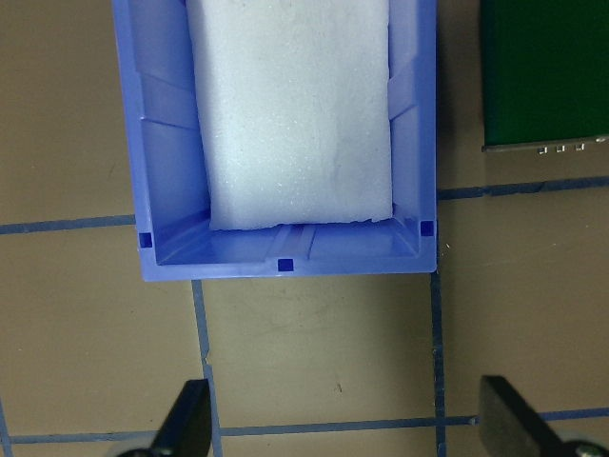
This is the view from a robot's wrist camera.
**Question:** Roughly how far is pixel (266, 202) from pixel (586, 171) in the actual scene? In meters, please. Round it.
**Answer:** 0.30 m

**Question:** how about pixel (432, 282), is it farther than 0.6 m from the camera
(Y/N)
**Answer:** N

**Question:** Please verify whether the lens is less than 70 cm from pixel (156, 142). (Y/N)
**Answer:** Y

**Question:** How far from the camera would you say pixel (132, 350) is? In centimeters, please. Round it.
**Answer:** 47 cm

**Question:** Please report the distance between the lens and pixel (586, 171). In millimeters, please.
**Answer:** 414 mm

